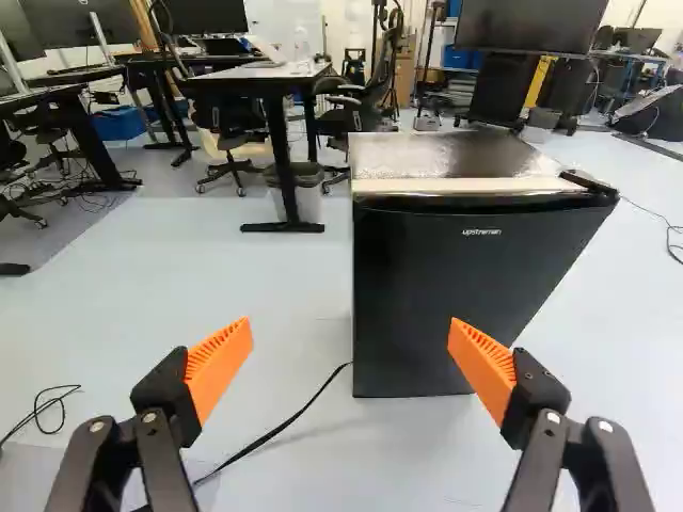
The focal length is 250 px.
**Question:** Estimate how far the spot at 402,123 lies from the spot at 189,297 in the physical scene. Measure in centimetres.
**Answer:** 406.8 cm

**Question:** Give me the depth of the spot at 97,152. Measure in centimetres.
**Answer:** 190.1 cm

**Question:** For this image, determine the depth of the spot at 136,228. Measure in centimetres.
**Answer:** 165.4 cm

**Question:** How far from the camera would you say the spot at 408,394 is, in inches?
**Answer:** 35.4 in

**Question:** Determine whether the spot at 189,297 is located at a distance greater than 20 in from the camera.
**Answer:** Yes

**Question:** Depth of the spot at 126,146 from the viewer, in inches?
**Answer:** 117.3 in

